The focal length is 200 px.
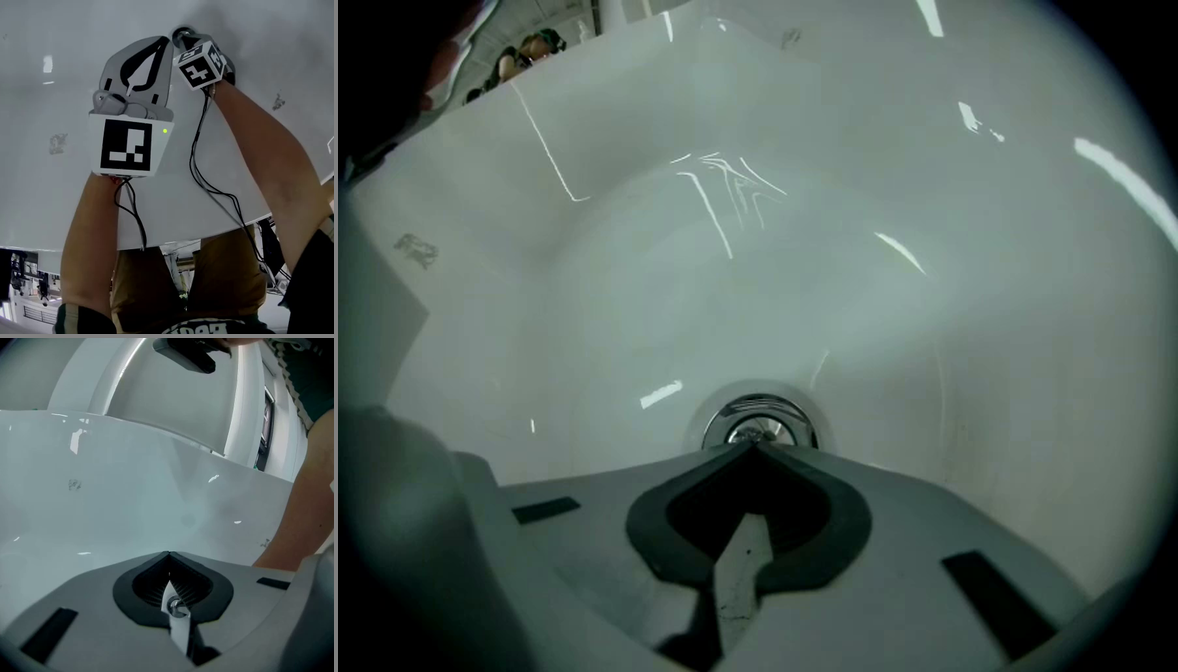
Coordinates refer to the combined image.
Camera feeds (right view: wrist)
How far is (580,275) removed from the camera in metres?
0.27

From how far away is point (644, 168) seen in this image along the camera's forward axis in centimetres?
30.5
